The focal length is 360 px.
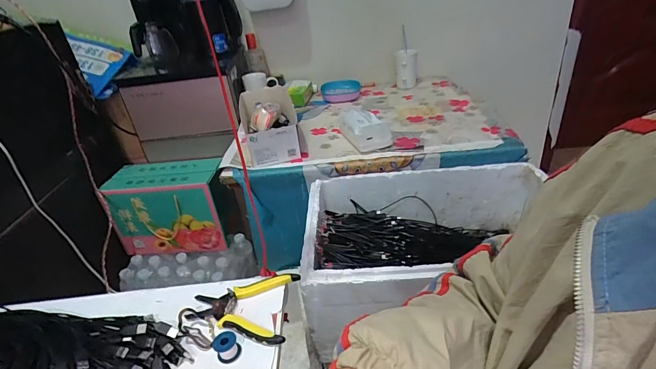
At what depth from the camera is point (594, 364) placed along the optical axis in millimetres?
187

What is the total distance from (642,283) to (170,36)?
3.971 ft

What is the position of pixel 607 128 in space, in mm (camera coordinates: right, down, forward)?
(1395, -281, 1824)

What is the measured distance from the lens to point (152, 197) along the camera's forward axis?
100.8 cm

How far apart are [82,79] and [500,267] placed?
3.615 ft

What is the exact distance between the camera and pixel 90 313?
1.834 ft

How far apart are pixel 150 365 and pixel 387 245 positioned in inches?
15.69

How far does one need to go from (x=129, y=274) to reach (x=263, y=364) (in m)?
0.795

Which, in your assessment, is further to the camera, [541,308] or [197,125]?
[197,125]

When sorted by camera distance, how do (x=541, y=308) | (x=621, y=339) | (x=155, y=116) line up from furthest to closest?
(x=155, y=116)
(x=541, y=308)
(x=621, y=339)

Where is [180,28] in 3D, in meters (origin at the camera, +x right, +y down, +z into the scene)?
(-0.441, -0.467, 1.095)

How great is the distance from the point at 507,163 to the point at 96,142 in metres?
1.081

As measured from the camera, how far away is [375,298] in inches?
24.07

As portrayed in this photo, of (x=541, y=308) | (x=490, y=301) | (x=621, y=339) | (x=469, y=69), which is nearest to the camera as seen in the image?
(x=621, y=339)

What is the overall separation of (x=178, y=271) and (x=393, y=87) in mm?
909

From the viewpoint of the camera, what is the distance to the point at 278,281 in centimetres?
56.0

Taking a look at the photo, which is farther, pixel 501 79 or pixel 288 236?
pixel 501 79

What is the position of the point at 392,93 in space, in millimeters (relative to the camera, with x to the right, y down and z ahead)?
(221, -311, 1245)

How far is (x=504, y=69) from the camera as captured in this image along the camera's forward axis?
135.6 cm

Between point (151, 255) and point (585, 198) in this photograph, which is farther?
point (151, 255)

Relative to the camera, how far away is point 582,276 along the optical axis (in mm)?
199

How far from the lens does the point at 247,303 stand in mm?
548

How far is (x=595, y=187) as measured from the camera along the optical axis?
0.237m
